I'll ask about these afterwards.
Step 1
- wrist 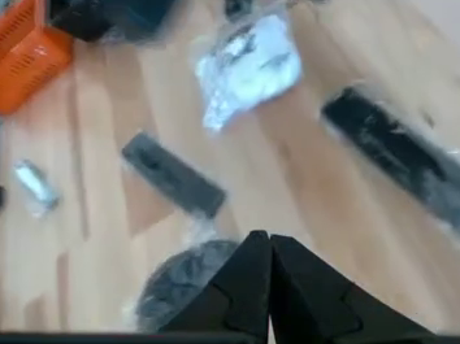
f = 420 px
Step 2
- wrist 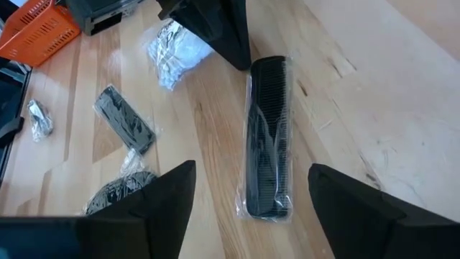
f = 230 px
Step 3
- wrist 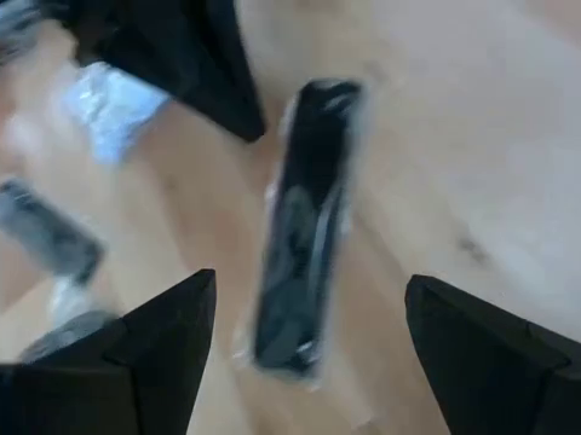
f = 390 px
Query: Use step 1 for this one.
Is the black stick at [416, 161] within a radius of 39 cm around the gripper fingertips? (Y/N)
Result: Y
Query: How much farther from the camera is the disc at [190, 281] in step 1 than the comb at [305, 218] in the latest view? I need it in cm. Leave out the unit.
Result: 11.7
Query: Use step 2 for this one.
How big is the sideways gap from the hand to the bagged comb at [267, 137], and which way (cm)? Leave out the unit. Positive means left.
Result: -1.7
